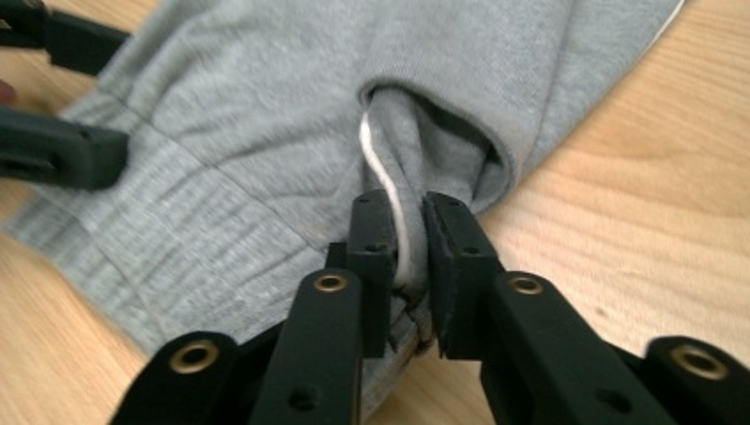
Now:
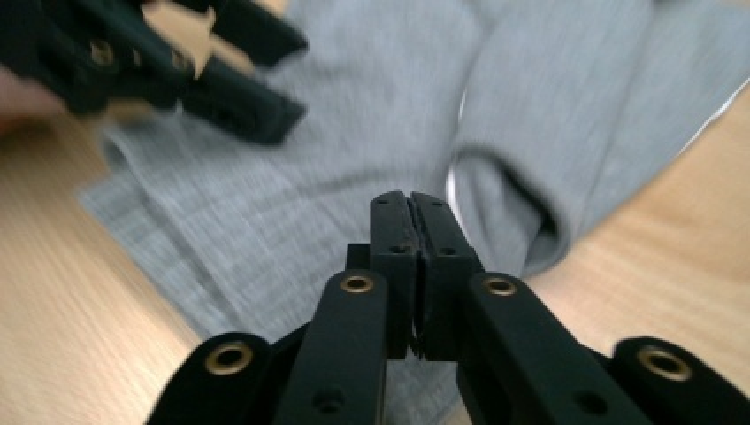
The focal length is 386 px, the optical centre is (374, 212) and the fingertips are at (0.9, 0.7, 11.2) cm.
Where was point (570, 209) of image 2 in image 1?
[516, 135]
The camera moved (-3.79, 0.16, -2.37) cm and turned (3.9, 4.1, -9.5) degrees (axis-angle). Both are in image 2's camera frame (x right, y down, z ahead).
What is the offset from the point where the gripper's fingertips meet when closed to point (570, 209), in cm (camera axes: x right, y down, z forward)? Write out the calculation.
Same point in image 1: (516, 135)
Lens distortion: small
Without the rotation = (516, 135) rotated by (-3.9, -4.1, 9.5) degrees = (493, 185)
Parallax in x = 493 - 570 = -77 px
Pixels from centre = 493 - 374 = 119 px
Depth = (focal length · move right - pixels from centre · move ahead) / parallax = (386 · (-3.79) - 119 · (-2.37)) / (-77) = (-1462.94 - (-282.03)) / (-77) = -1180.91 / (-77) = 15.3 cm
Right of the camera = (x - centre x) · depth / focal length = (570 - 374) · 15.3 / 386 = 7.8 cm
Down from the camera = (y - centre y) · depth / focal length = (209 - 212) · 15.3 / 386 = -0.1 cm
From the fingertips = (right, down, depth) - fingertips = (7.8, -0.1, 15.3) - (0.9, 0.7, 11.2) = (6.9, -0.8, 4.1) cm
Between the fingers? no
